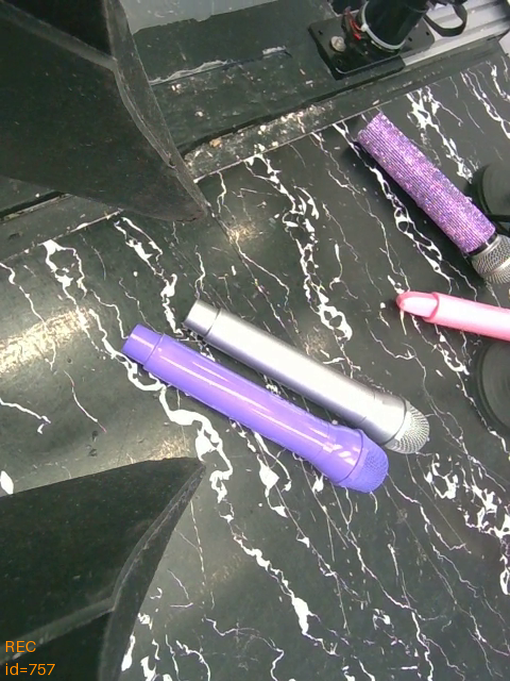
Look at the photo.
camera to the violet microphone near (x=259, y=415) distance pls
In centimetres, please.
32.1 centimetres

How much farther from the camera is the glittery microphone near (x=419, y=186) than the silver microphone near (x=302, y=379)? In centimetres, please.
11.0 centimetres

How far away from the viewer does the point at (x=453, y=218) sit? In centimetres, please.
45.7 centimetres

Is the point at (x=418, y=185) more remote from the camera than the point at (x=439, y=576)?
Yep

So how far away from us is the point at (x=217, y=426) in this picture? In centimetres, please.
34.0 centimetres

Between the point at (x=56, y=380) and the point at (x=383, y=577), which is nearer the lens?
The point at (x=56, y=380)

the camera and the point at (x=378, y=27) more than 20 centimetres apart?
Yep

